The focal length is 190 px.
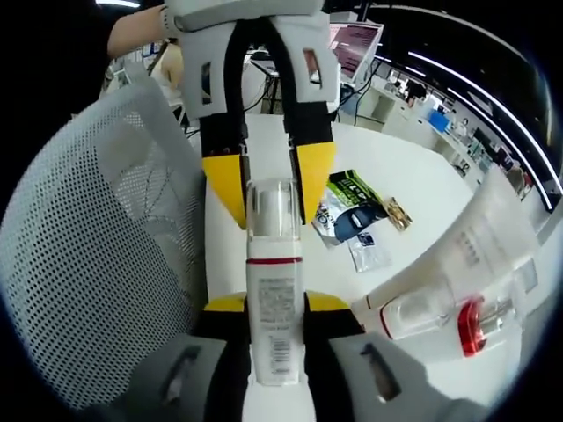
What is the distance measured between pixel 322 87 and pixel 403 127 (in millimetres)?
2915

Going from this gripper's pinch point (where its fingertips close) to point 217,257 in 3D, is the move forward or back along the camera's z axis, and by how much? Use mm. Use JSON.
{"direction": "forward", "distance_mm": 59}

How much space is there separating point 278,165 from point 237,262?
18.1cm

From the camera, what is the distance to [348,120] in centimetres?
262.0

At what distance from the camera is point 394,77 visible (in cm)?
332.9

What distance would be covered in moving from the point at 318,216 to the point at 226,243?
12.4cm

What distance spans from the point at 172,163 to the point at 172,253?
119 mm

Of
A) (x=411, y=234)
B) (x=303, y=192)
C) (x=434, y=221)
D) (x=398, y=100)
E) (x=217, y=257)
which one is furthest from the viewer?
(x=398, y=100)

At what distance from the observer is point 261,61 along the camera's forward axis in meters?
0.509

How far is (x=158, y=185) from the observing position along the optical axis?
0.592 feet

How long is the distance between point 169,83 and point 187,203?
118.2 cm

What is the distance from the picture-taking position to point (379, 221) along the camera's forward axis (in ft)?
0.865

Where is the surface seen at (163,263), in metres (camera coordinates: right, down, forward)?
(-0.117, 0.053, 0.155)

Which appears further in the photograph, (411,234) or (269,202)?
(411,234)

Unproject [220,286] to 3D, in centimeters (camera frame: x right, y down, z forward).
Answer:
(-5.9, 7.5, 16.7)

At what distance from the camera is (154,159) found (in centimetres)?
17.4

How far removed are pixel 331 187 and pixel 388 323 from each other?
0.752ft

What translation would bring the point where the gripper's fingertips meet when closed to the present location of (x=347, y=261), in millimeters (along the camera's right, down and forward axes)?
(72, 6, 82)

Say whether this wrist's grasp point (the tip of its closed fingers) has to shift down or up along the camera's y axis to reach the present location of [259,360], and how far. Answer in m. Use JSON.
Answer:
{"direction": "down", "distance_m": 0.019}

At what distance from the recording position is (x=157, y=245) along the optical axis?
15.5cm

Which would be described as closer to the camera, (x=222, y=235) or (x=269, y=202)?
(x=269, y=202)

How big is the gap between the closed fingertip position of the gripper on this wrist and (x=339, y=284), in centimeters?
8.8

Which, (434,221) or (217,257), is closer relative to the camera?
(217,257)

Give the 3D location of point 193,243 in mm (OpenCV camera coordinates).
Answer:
(-101, 38, 198)

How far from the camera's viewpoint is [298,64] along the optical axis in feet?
0.239

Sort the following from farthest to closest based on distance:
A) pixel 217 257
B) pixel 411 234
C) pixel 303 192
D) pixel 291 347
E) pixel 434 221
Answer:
1. pixel 434 221
2. pixel 411 234
3. pixel 217 257
4. pixel 303 192
5. pixel 291 347

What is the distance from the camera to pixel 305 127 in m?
0.085
